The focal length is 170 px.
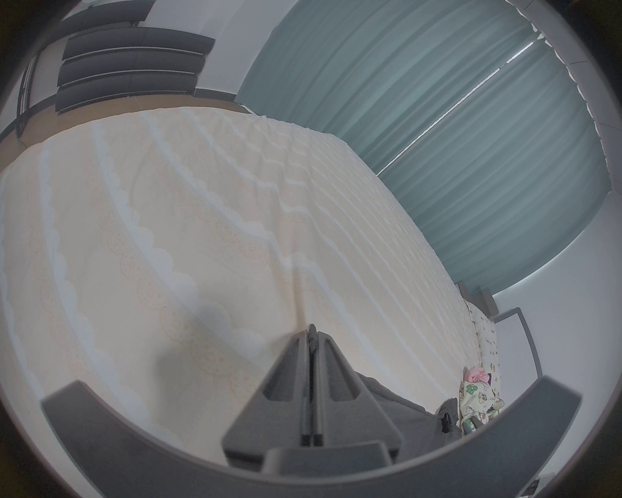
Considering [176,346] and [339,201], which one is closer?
[176,346]

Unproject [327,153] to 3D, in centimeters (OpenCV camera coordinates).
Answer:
(5.9, -33.5, 54.5)

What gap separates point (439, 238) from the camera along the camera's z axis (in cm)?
125.6

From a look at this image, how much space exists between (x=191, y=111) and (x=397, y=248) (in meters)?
0.592

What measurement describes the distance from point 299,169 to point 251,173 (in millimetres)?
133

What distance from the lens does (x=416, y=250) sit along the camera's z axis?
62.1 cm

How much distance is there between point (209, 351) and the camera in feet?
0.326

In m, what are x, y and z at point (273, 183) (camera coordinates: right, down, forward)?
(-0.058, -0.103, 0.254)

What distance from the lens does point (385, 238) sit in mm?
437

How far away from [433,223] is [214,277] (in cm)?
158.4

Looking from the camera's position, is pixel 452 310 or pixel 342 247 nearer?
pixel 342 247

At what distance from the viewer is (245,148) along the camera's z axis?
0.262 metres

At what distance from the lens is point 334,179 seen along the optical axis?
1.424ft

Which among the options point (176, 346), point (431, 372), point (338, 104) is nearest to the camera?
point (176, 346)

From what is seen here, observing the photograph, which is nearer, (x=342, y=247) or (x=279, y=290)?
(x=279, y=290)

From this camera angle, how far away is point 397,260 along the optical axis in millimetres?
412

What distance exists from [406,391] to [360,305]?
16.9 centimetres

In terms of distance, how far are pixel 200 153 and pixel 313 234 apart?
202mm

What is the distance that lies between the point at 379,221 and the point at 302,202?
29.9cm

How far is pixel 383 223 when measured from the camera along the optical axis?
19.75 inches

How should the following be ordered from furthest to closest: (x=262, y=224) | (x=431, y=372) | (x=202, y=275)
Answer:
(x=431, y=372)
(x=262, y=224)
(x=202, y=275)

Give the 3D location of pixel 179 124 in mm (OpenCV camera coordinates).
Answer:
(-205, -195, 183)

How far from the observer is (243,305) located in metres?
0.134
